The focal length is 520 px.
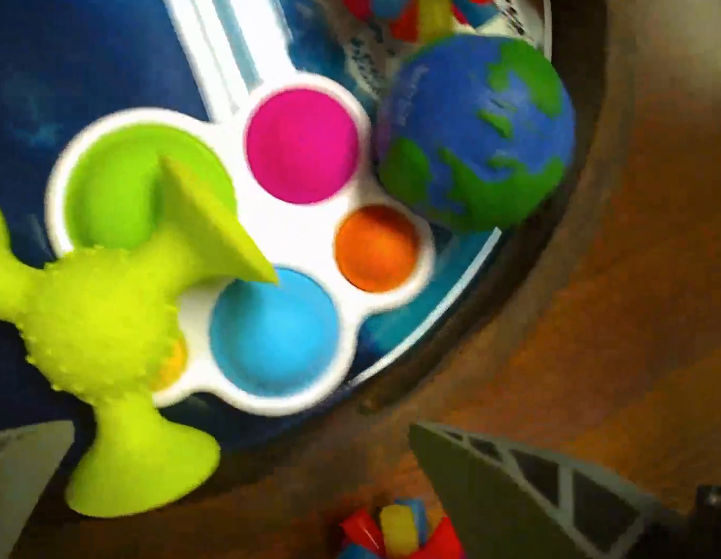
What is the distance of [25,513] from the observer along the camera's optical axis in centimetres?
8.1

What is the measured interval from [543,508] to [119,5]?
20.3 cm

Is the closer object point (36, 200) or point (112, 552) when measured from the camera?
point (112, 552)

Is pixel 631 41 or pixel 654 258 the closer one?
pixel 631 41

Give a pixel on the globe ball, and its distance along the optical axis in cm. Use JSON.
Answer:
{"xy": [475, 131], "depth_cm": 15.3}

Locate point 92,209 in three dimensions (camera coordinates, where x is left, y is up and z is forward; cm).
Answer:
(8.5, 2.4, 15.3)

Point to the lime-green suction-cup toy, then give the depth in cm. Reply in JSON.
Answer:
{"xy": [78, 309], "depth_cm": 12.2}

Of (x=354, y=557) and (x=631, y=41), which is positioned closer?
(x=354, y=557)

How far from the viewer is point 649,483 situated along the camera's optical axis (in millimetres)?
270

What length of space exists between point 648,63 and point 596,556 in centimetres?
27.7

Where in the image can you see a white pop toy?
[289,278]

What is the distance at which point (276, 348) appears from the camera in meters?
0.178

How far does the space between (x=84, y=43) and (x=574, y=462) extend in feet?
0.645

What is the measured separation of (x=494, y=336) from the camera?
0.180m

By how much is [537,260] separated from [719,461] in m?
0.208

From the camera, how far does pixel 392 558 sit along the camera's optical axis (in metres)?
0.180

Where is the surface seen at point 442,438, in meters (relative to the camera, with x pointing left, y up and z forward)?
(-0.017, -0.031, 0.104)

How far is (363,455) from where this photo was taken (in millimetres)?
165

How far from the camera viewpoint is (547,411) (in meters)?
0.248

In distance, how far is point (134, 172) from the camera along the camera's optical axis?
0.157 m
